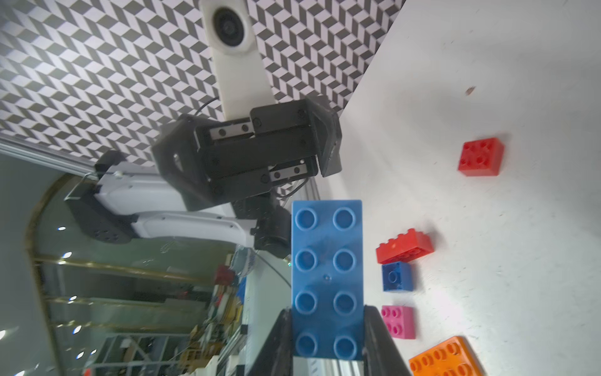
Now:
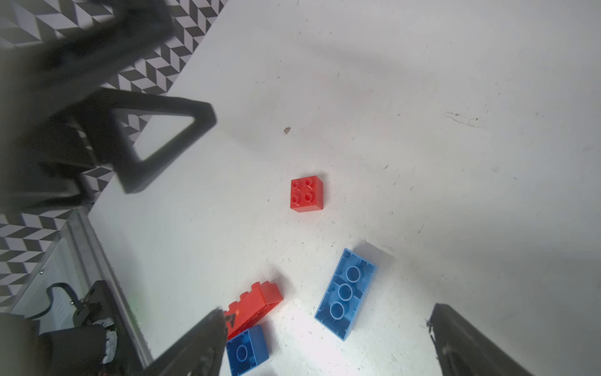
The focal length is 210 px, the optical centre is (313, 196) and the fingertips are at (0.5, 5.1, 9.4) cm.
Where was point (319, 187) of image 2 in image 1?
[498, 151]
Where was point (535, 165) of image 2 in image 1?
out of view
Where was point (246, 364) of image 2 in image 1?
[394, 285]
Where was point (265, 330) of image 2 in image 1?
[413, 270]
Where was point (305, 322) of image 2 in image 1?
[451, 276]
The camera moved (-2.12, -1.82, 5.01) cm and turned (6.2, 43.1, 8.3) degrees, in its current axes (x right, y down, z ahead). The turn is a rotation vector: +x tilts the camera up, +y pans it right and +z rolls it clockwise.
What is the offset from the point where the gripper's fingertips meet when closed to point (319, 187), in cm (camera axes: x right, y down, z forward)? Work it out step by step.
Same point in image 1: (498, 151)
Lens distortion: small
Corrected for the turn = (498, 151) rotated by (-6.2, -43.1, -8.3) degrees = (302, 174)
Parallax in x = 302 − 319 = -17 px
Pixels from centre = 302 − 313 = -11 px
Depth = (focal length × move right − pixels from centre × move ahead) ÷ parallax = (210 × (-2.12) − (-11) × 5.01) ÷ (-17) = (-445.2 − (-55.11)) ÷ (-17) = -390.09 ÷ (-17) = 22.9 cm
Right of the camera = (x − centre x) × depth ÷ focal length = (319 − 313) × 22.9 ÷ 210 = 0.7 cm
Down from the camera = (y − centre y) × depth ÷ focal length = (187 − 196) × 22.9 ÷ 210 = -1.0 cm
From the fingertips = (right, down, depth) − fingertips = (0.7, -1.0, 22.9) − (0.5, 5.1, 9.4) = (0.2, -6.1, 13.5) cm
If I closed now, would that point be between the fingertips? no
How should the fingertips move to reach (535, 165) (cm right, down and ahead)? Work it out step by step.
Same point in image 1: out of view, so can't triangulate
Estimated depth ≈ 17.3 cm
Right of the camera ≈ 18.3 cm
Down from the camera ≈ -2.4 cm
From the fingertips = (right, down, depth) − fingertips = (18.3, -2.4, 17.3) − (0.5, 5.1, 9.4) = (17.8, -7.5, 7.9) cm
If I closed now, would that point be between the fingertips? no
